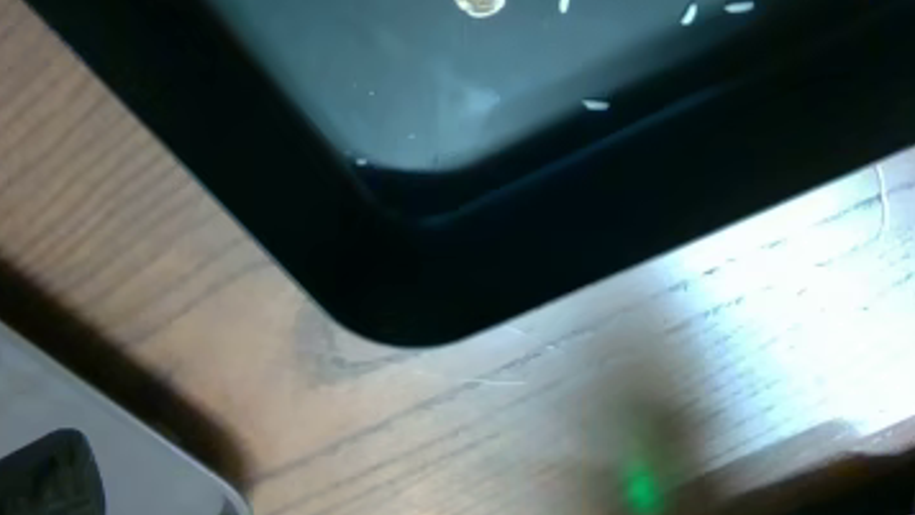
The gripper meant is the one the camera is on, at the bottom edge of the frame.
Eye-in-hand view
1. Am I to the right of the black tray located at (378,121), meaning I should slide left? Write 1 for yes and 0 for no.
1
2. how much further does the gripper need to advance to be level with the black tray
136 mm
